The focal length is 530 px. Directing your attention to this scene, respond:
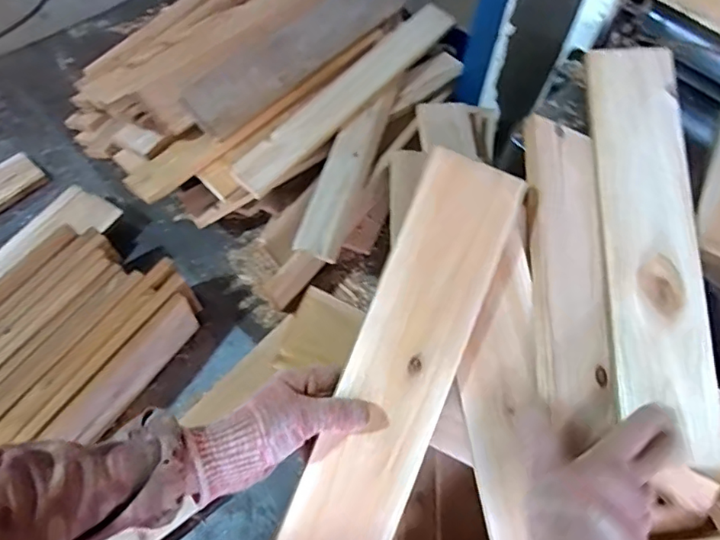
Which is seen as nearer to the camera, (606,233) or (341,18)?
(606,233)

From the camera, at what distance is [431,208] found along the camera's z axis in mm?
469

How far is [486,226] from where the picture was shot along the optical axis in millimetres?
469

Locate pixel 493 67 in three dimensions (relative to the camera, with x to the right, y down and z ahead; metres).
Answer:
(0.194, -0.292, 0.771)

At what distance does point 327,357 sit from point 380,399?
0.087 m

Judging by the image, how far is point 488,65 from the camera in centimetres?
77.5

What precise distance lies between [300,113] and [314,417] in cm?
49.9

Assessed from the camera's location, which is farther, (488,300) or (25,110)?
(25,110)

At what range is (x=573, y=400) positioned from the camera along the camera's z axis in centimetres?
46.5

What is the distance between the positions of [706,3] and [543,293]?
0.361m

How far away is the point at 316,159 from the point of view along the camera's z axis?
800 mm

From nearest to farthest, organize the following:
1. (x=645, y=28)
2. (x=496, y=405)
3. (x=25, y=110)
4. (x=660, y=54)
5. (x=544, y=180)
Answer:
(x=496, y=405) → (x=544, y=180) → (x=660, y=54) → (x=645, y=28) → (x=25, y=110)

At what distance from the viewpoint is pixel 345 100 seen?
0.808 meters

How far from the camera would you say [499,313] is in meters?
0.473

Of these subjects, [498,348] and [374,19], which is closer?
[498,348]

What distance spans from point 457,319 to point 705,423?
9.63 inches

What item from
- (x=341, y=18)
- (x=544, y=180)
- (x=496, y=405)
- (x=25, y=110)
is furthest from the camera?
(x=25, y=110)

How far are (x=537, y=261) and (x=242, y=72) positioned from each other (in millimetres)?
516

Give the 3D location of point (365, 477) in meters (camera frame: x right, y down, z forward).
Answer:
(0.005, 0.175, 0.444)

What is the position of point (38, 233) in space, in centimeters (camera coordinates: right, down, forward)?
(-43.7, -4.9, 74.8)

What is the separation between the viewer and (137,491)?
37.3cm

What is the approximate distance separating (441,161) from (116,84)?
530 millimetres

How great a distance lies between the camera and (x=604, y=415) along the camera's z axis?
0.470 meters
